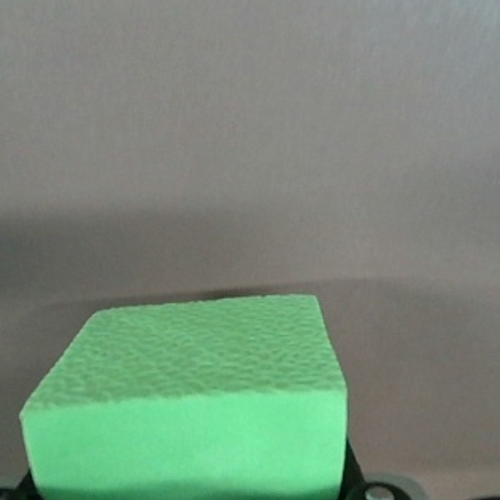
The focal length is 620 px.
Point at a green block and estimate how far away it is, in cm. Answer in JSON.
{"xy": [186, 427], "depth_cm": 10.9}
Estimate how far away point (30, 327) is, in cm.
21.7
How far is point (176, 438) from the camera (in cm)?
10.9
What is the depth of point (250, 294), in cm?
21.0
